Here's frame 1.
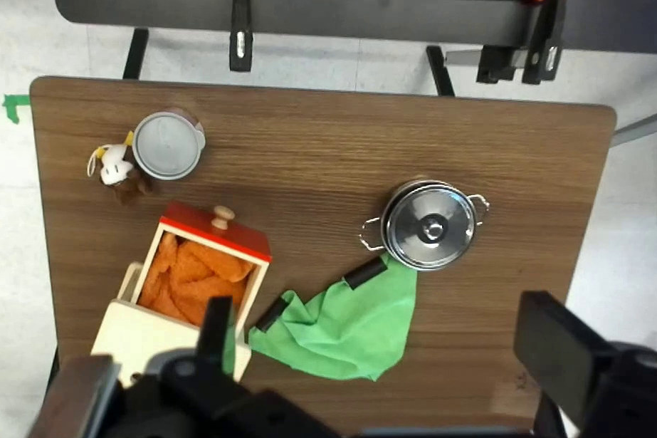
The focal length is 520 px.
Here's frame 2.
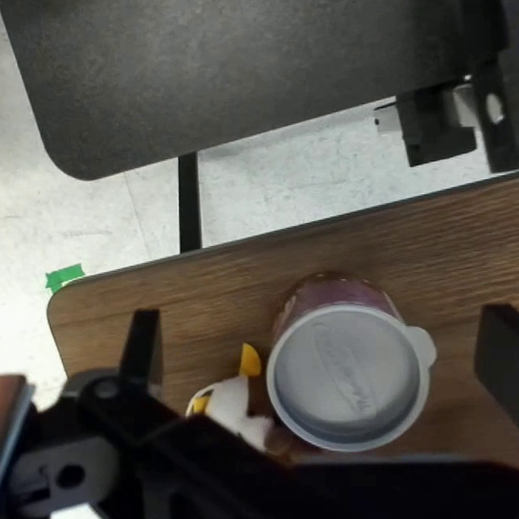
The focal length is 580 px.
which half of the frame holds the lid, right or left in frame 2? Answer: Right.
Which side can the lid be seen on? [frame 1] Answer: Left.
